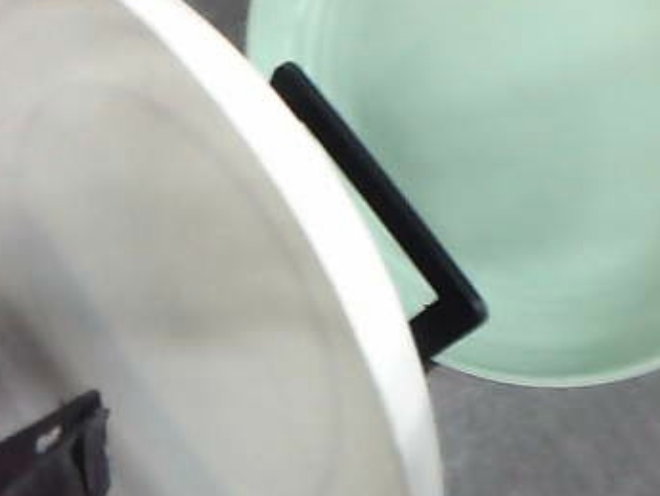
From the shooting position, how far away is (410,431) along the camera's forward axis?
0.138m

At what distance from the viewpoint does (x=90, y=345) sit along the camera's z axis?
255 mm

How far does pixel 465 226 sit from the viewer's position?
0.321 metres

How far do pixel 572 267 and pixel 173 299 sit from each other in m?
0.147

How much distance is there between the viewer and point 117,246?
0.230 m

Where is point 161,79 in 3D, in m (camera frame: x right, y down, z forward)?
(-0.035, -0.036, 0.187)

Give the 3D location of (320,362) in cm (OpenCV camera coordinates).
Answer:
(-0.2, 2.5, 19.2)

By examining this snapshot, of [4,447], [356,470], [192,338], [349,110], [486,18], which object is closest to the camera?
[4,447]

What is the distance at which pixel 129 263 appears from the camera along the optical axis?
229 millimetres

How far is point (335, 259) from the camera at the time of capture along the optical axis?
0.135 meters

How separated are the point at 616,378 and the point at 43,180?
0.612 feet

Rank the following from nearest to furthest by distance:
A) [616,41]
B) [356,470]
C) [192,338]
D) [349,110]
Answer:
[356,470], [192,338], [616,41], [349,110]

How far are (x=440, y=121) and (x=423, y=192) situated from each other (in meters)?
0.028

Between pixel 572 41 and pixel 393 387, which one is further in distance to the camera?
pixel 572 41

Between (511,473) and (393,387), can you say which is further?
(511,473)

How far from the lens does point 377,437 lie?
186mm

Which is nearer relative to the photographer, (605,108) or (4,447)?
(4,447)

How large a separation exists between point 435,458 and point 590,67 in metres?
0.181

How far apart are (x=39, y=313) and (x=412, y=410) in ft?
0.517

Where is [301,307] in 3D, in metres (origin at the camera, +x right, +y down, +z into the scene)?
(-0.006, 0.013, 0.190)

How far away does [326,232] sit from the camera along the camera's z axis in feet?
0.442

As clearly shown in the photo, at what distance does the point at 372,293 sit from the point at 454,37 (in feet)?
0.635

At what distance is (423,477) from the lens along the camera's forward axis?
144 millimetres
